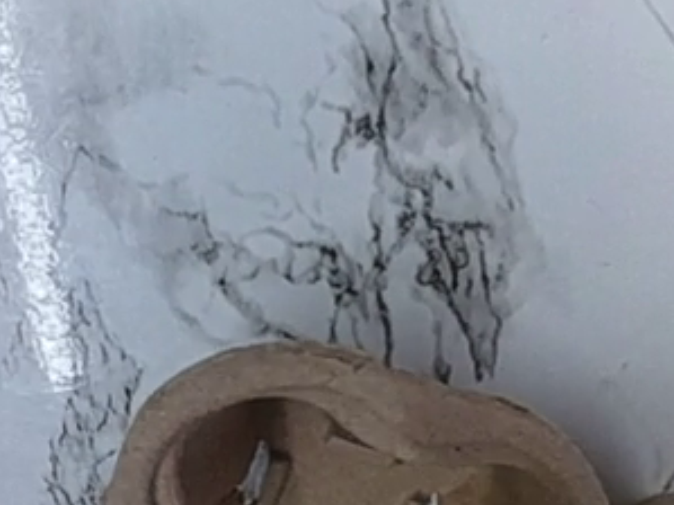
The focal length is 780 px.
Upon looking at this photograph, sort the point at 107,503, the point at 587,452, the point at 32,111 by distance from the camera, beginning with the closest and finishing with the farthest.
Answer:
the point at 107,503 < the point at 32,111 < the point at 587,452

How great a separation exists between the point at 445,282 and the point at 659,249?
2.16 inches

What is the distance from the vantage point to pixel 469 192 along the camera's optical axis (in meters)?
0.178

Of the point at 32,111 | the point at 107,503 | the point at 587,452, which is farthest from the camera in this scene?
the point at 587,452

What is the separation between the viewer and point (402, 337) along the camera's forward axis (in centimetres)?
18.5

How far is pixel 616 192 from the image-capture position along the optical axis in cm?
17.9

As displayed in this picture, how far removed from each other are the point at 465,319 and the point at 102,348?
0.088 m

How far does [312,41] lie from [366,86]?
0.016 meters

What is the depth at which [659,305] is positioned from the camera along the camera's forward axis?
0.606 feet

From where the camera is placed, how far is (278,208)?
0.178m

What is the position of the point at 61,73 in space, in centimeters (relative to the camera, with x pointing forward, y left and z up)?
(17.1, 6.4, 4.2)

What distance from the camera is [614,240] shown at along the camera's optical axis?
0.594ft

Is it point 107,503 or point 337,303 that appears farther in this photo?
point 337,303

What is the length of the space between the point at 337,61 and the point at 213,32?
0.029 metres

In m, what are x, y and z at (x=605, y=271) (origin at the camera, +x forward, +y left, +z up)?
(0.183, -0.066, -0.005)

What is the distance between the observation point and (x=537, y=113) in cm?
17.5

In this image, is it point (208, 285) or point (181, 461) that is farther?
point (208, 285)

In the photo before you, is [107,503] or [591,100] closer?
[107,503]

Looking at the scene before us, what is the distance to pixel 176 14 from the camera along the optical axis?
0.553 ft

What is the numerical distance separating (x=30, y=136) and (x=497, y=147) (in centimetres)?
11.0

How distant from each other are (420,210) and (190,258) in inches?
2.15

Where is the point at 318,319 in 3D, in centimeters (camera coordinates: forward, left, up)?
(18.3, 0.4, -1.6)

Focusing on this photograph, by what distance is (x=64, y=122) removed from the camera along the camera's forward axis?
0.567 feet
